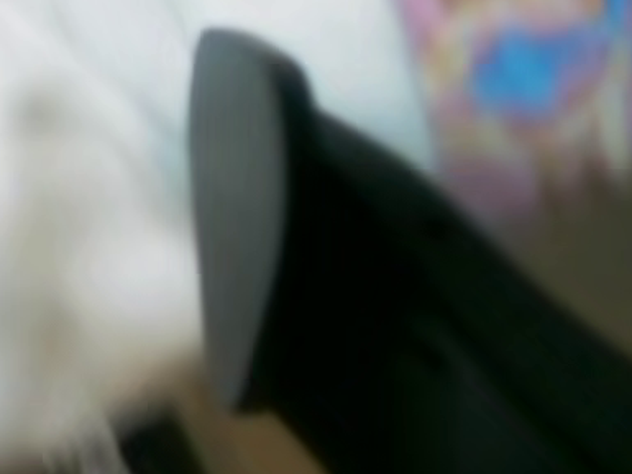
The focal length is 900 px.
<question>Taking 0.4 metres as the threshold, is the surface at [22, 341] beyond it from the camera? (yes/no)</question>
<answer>No</answer>
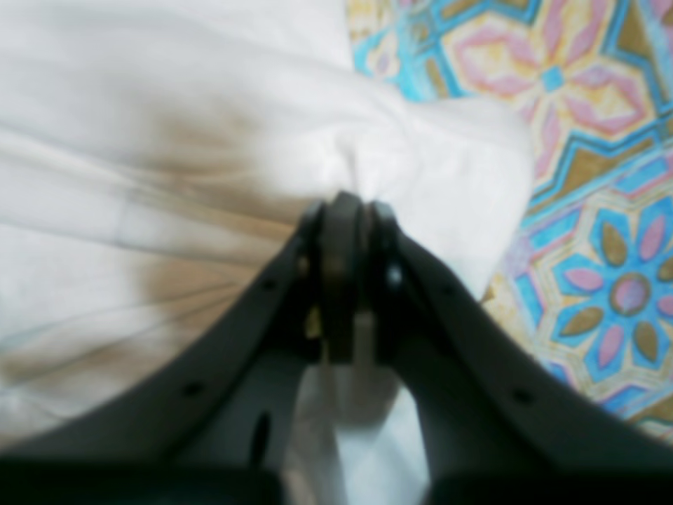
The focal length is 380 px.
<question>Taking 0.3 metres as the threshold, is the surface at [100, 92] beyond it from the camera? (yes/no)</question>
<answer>No</answer>
